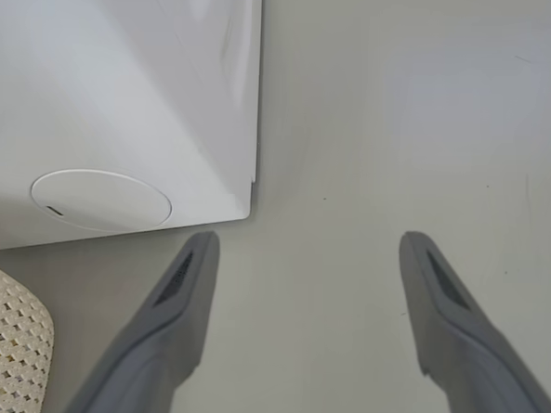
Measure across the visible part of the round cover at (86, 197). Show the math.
True span ≈ 10.6 cm
Opposite edges: (31, 188), (170, 213)
Apparent span = sqrt((170 - 31)^2 + (213 - 188)^2) = 141 px
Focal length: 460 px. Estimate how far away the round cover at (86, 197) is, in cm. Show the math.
Distance from the camera = focal length * true span / apparent span = 460 * 10.6 / 141 = 34.6 cm
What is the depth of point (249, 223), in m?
0.417
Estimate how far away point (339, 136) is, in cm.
44.2
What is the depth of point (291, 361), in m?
0.343
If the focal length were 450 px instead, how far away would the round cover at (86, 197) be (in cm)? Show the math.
Distance from the camera = focal length * true span / apparent span = 450 * 10.6 / 141 = 33.8 cm
